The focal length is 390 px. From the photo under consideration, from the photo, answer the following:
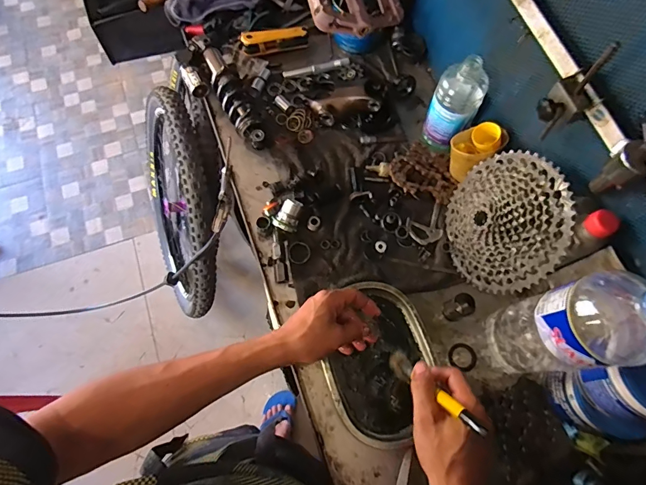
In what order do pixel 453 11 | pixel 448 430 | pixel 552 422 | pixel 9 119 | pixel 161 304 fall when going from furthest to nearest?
pixel 9 119 → pixel 161 304 → pixel 453 11 → pixel 552 422 → pixel 448 430

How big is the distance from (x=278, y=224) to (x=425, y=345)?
0.283 metres

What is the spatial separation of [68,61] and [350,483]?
6.936 feet

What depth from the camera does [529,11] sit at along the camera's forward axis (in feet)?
1.532

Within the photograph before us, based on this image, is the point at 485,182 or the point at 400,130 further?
the point at 400,130

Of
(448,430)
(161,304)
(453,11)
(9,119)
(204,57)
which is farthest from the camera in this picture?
(9,119)

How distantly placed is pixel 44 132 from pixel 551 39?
1897 mm

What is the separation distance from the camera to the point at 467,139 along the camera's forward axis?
1.995 ft

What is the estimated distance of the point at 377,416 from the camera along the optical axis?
54.4 cm

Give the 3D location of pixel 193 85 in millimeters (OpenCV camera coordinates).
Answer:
(-227, -275, 684)

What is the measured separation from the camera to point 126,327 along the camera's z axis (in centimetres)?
141.2

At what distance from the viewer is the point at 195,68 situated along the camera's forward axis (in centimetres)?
69.9

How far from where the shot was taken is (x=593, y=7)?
0.419 metres

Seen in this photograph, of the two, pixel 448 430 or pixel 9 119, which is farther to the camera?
pixel 9 119

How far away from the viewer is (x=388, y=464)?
0.525m

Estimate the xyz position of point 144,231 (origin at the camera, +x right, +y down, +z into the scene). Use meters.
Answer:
(-0.708, -0.045, 1.551)

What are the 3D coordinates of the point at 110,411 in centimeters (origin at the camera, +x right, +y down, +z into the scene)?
(-20.4, 16.3, 37.6)

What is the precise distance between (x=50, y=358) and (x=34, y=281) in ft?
0.988

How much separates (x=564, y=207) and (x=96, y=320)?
148.3 centimetres

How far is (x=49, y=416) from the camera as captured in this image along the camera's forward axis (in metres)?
0.354

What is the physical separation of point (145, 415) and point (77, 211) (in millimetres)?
1428

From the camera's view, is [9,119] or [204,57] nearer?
[204,57]

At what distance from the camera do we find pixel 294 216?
610 millimetres
